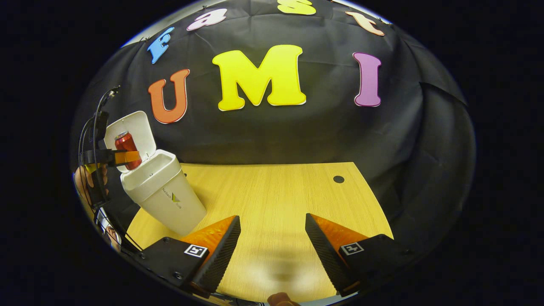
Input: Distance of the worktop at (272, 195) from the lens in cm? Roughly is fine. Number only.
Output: 55
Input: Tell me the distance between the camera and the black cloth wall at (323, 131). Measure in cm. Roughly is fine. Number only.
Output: 59
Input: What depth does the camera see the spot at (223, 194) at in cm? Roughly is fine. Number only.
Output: 56
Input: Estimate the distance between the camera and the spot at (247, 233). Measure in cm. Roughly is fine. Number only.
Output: 39
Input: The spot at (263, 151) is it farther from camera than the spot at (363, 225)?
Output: yes
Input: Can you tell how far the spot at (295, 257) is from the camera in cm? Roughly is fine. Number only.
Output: 30
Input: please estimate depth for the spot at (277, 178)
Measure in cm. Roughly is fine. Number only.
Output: 65
